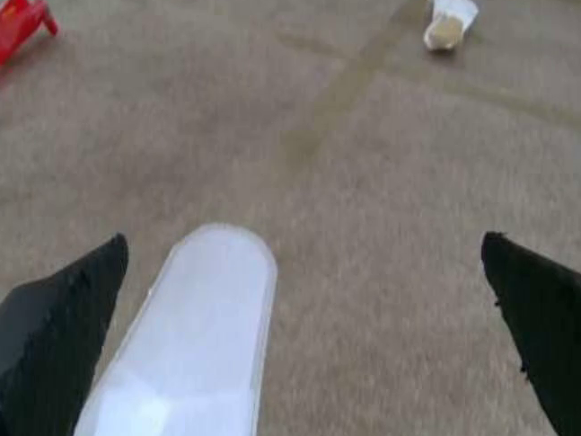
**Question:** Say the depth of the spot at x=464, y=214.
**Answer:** Close to 42.5 centimeters.

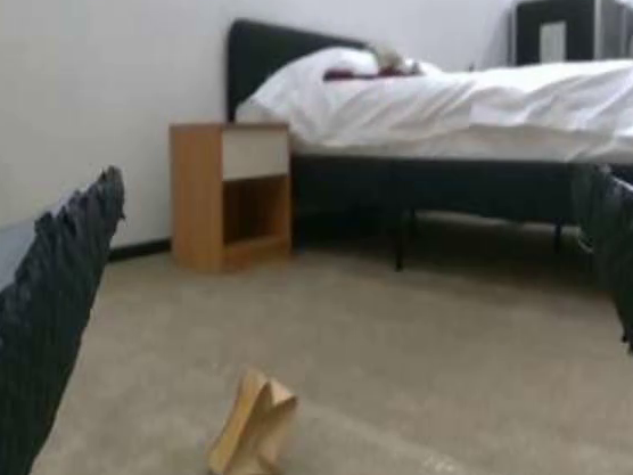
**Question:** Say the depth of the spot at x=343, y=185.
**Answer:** Close to 233.9 centimeters.

